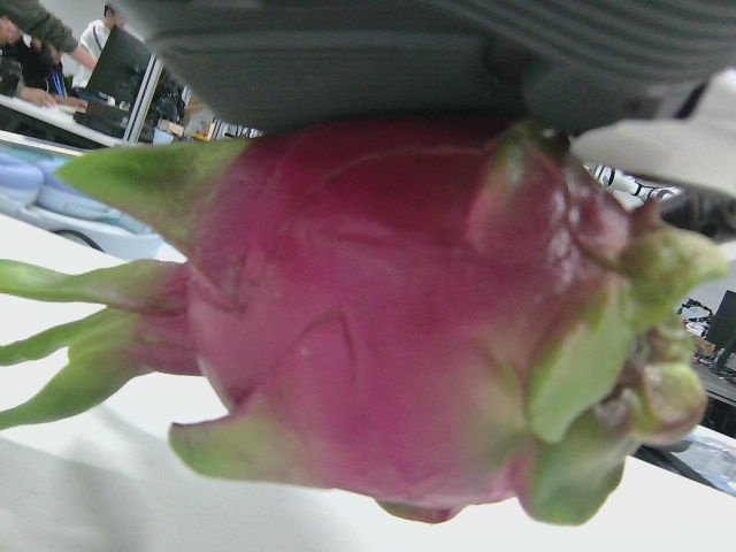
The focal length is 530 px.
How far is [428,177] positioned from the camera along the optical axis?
9.1cm

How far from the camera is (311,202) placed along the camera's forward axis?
0.095m

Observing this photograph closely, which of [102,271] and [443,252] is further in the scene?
[102,271]

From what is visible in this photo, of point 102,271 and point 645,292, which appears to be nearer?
point 645,292

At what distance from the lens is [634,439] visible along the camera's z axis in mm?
100

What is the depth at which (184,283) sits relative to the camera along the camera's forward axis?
0.126 metres

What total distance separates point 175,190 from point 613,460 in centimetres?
10.4

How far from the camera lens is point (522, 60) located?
8.1 centimetres

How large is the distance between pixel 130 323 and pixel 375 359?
7.7cm

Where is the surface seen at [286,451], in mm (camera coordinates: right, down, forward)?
(-16, 35, 104)

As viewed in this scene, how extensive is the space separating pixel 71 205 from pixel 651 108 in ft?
2.081

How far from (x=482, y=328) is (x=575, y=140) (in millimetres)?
44

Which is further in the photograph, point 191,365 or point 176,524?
point 176,524

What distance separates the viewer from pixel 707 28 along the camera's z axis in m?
0.071

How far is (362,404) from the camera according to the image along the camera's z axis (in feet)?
0.312

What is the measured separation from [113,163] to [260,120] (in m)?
0.039

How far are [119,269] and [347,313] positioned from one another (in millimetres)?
78

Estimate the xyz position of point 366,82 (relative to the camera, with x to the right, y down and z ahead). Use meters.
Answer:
(-0.001, -0.032, 0.088)

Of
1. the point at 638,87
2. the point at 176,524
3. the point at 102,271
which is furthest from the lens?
the point at 176,524

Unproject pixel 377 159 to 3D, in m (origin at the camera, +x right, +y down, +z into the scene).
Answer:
(0.001, -0.020, 0.093)

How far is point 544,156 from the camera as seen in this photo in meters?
0.091

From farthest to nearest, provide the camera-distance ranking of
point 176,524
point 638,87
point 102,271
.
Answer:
point 176,524 > point 102,271 > point 638,87

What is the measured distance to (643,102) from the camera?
83 mm
